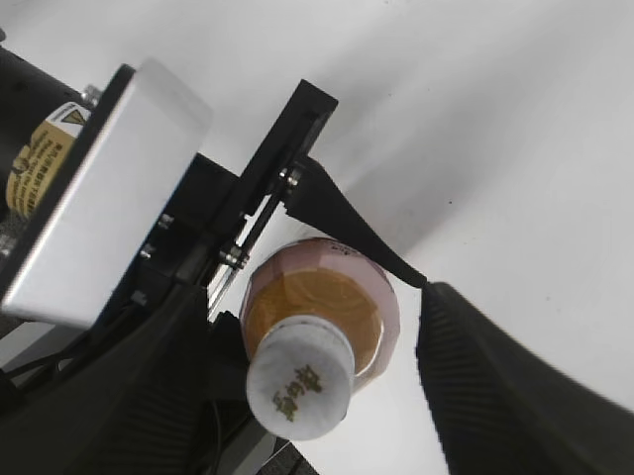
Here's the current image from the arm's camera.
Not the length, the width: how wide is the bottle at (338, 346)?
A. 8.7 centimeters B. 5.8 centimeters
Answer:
B
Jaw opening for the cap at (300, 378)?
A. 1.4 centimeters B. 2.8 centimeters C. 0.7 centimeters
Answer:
B
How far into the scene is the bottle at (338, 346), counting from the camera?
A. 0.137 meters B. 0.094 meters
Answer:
A
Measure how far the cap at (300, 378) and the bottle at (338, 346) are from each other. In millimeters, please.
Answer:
14 millimeters
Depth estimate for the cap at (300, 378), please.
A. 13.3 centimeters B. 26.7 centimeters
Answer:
A
